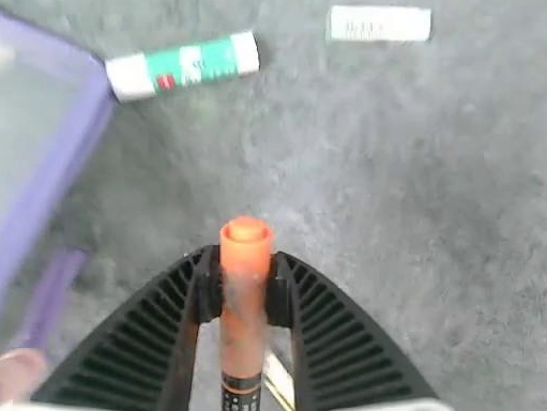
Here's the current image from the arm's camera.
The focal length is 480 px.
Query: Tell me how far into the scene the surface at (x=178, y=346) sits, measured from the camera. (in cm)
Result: about 10 centimetres
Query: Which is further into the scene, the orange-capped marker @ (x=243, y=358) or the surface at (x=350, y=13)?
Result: the surface at (x=350, y=13)
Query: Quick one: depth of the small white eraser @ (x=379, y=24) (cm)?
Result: about 30 centimetres
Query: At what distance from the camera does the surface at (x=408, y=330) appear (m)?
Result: about 0.30 metres
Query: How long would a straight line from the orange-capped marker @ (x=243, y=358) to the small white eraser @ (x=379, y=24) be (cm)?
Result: about 24 centimetres
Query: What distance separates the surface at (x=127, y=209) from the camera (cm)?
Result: about 28 centimetres
